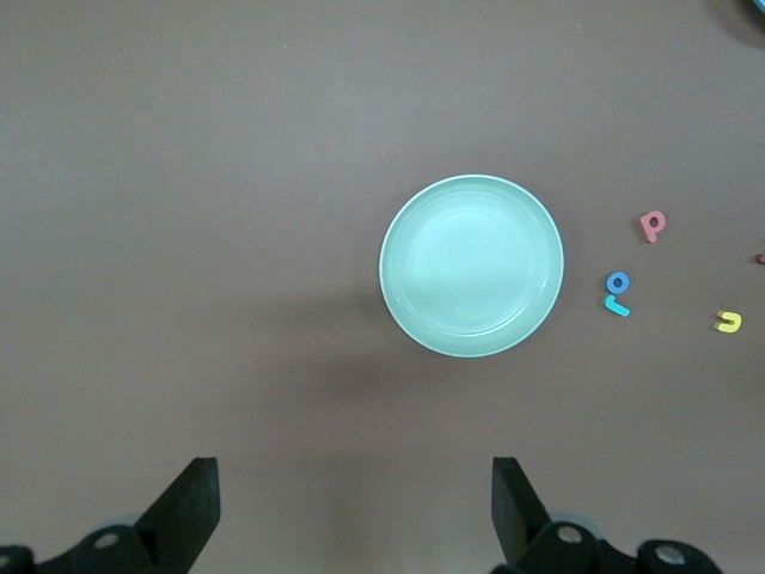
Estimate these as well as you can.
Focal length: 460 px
Q1. What would you say the width of the green plate located at (471, 256) is? Tell me briefly.
A1. 0.197 m or so.

Q2. What is the depth value of the green plate located at (471, 256)? Answer in a sentence.
A2. The green plate located at (471, 256) sits about 0.513 m away.

